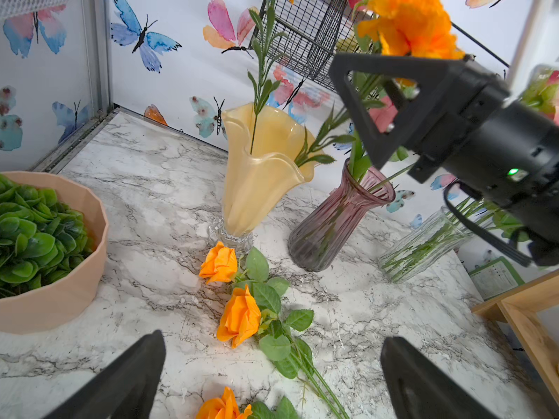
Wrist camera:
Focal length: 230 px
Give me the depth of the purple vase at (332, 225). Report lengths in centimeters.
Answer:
roughly 41.9 cm
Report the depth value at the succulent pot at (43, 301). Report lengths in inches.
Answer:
roughly 8.1 in
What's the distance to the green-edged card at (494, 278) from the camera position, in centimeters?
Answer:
roughly 77.4 cm
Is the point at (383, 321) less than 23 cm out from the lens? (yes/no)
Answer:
no
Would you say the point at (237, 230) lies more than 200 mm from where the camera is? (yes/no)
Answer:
yes
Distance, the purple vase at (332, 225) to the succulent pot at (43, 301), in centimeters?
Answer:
roughly 38.0 cm
